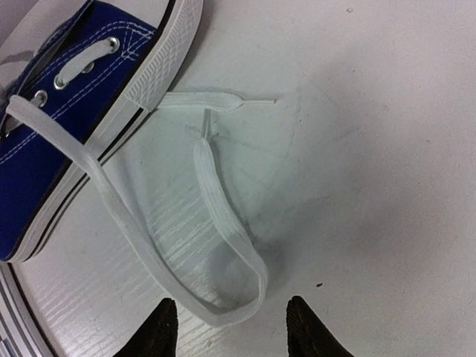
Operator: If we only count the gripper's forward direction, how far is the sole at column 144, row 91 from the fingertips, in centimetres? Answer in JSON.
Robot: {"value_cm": 7.4}
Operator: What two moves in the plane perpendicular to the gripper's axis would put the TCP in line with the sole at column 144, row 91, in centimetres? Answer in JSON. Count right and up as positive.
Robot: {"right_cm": -4.9, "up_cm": 7.3}
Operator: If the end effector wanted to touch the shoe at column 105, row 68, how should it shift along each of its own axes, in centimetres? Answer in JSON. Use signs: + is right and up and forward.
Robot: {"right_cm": -6.9, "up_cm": 8.8, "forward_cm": 6.7}
